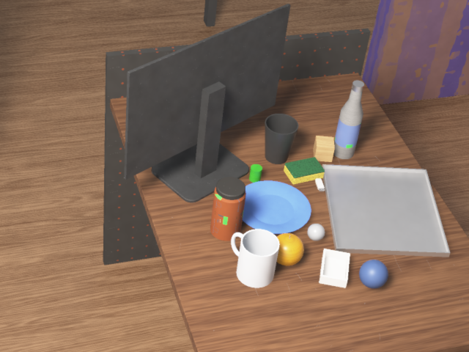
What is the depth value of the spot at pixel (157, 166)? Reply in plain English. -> I'd estimate 2.52 metres.
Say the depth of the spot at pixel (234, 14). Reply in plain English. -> Close to 4.40 metres.
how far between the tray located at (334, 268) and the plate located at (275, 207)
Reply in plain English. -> Roughly 0.24 metres.
